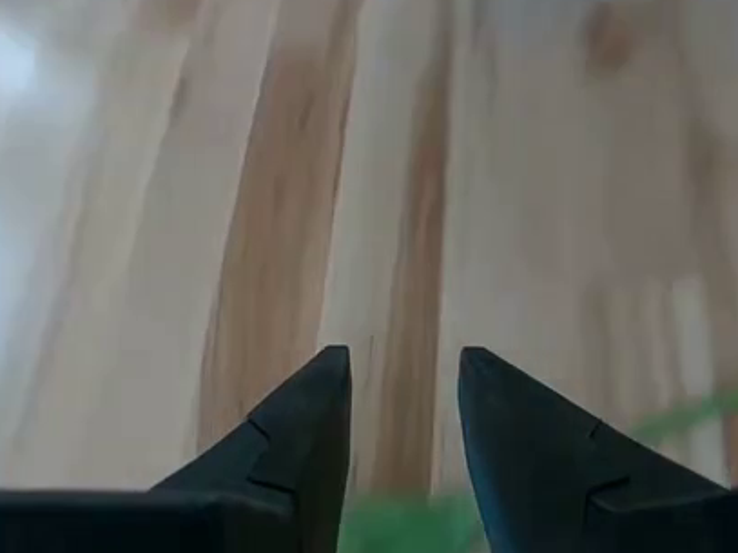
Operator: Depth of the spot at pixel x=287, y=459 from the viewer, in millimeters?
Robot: 64 mm
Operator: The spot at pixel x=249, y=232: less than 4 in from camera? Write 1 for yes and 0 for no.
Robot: 0
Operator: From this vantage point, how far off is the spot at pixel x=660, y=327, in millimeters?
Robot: 197 mm
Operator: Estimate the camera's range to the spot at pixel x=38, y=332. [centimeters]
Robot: 23.6 cm
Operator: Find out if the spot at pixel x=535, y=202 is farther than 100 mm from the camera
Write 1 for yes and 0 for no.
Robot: 1
